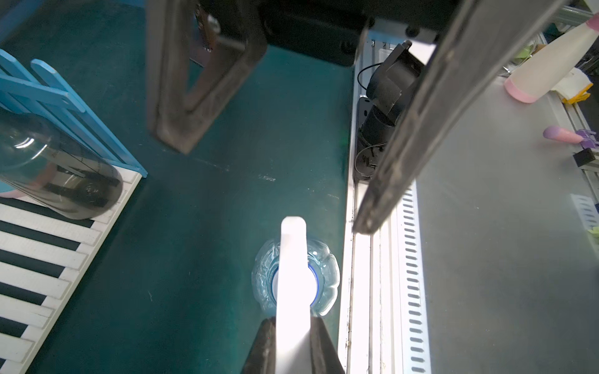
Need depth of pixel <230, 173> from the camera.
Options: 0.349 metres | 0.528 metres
0.349 metres
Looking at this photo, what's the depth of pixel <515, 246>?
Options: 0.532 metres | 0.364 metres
0.364 metres
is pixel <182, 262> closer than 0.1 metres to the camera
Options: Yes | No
No
